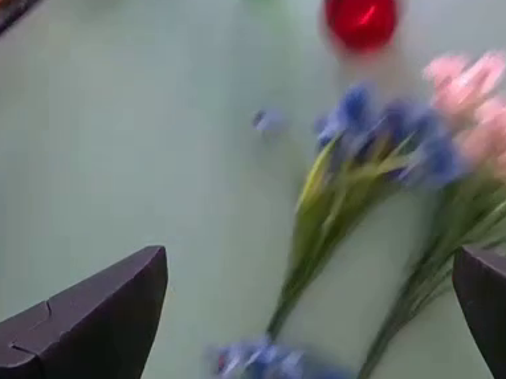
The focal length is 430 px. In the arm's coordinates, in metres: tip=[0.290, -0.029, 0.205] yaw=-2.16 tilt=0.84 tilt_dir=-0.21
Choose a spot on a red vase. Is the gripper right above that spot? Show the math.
Red vase: pixel (362, 5)
Spot straight below the gripper: (414, 337)
Error right in the picture ≈ -0.006 m
Error up in the picture ≈ 0.246 m
Picture right, in the arm's axes = (cos(yaw), sin(yaw)) = (cos(-2.16), sin(-2.16)) = (-0.556, -0.831)
Picture up, in the arm's axes = (-sin(yaw), cos(yaw)) = (0.831, -0.556)
Move = error right × picture right + error up × picture up = -0.006 × (-0.556, -0.831) + 0.246 × (0.831, -0.556) = (0.208, -0.132) m
New position = tip + move = (0.290, -0.029) + (0.208, -0.132) = (0.498, -0.161) m
Length of the move = √(0.208² + (-0.132)²) = 0.246 m
Lined up (within 0.02 m)? 0.246 ≥ 0.02, so no
